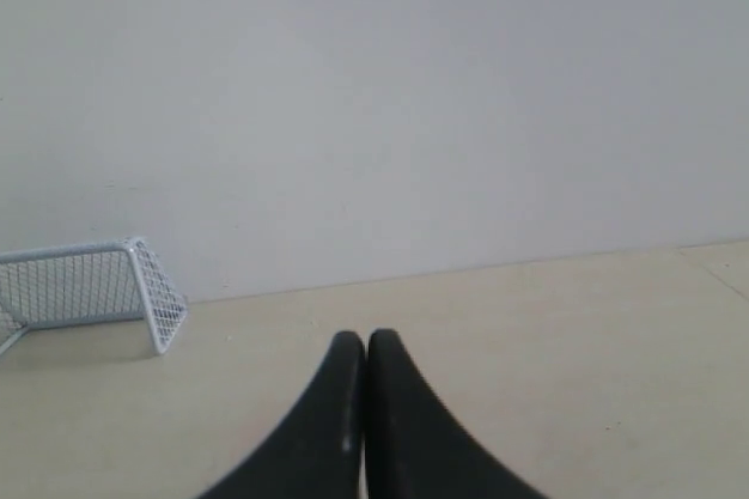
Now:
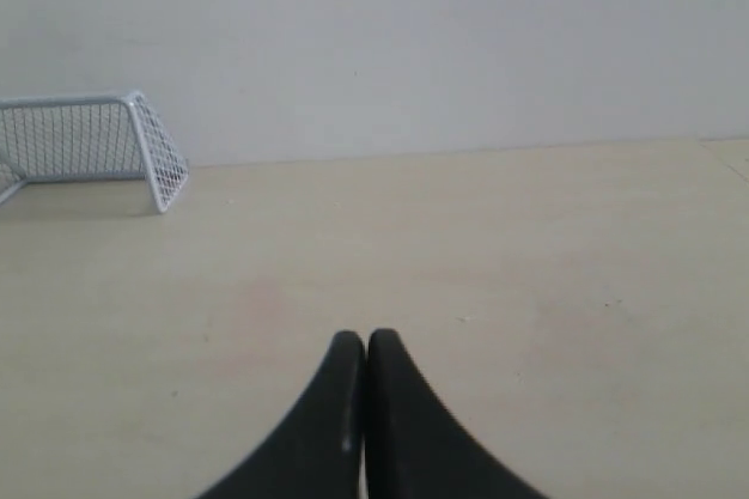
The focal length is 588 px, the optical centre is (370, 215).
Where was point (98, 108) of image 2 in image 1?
[99, 254]
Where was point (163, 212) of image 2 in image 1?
[162, 353]
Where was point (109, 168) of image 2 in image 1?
[109, 310]
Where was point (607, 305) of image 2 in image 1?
[607, 428]
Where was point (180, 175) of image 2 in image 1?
[178, 313]
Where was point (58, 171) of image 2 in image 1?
[59, 317]
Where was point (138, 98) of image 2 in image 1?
[138, 244]
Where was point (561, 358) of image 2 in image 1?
[567, 490]
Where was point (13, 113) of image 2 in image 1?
[17, 264]
